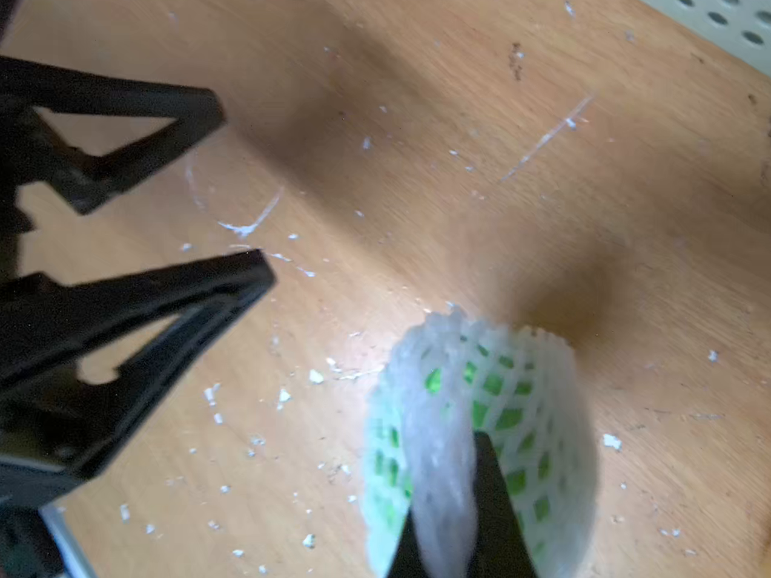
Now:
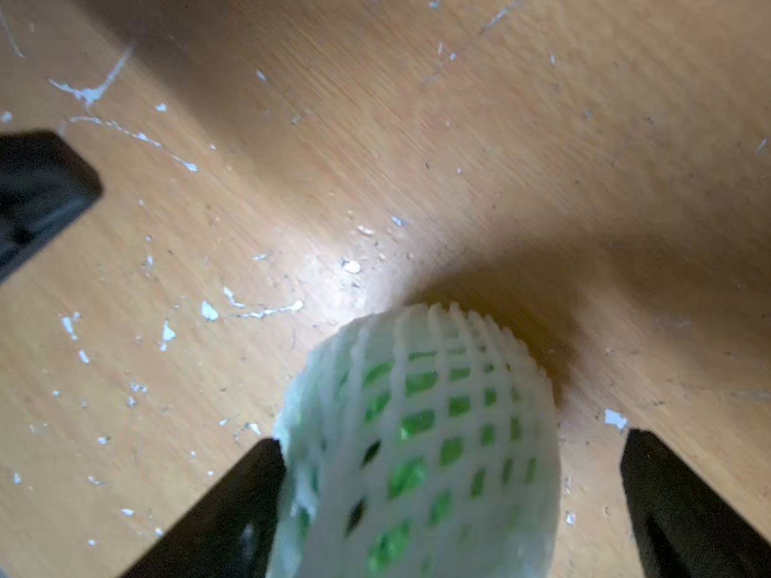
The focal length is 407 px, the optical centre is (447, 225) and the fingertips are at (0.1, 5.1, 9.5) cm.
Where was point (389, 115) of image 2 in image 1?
[443, 234]
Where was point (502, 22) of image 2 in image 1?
[511, 176]
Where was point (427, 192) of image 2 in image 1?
[469, 283]
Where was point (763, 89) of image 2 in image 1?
[674, 209]
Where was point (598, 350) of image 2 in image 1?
[594, 388]
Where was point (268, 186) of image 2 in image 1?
[361, 284]
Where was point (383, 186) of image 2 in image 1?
[439, 281]
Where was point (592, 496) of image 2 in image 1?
[603, 507]
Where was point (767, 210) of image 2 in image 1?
[690, 284]
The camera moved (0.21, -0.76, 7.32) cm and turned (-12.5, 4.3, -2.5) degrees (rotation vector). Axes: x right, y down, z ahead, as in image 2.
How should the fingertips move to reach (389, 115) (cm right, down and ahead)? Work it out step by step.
Same point in image 1: (443, 234)
Lens distortion: small, but non-square pixels can throw off triangulation
Depth by eye ≈ 13.9 cm
Right of the camera ≈ -2.0 cm
Down from the camera ≈ -3.5 cm
Offset = (right, down, depth) - fingertips = (-2.0, -3.5, 13.9) - (0.1, 5.1, 9.5) = (-2.1, -8.6, 4.4) cm
Between the fingers? no
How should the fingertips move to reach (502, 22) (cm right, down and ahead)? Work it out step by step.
Same point in image 1: (511, 176)
Lens distortion: small, but non-square pixels can throw off triangulation
Depth by eye ≈ 12.6 cm
Right of the camera ≈ 1.7 cm
Down from the camera ≈ -5.9 cm
Offset = (right, down, depth) - fingertips = (1.7, -5.9, 12.6) - (0.1, 5.1, 9.5) = (1.6, -11.0, 3.1) cm
Between the fingers? no
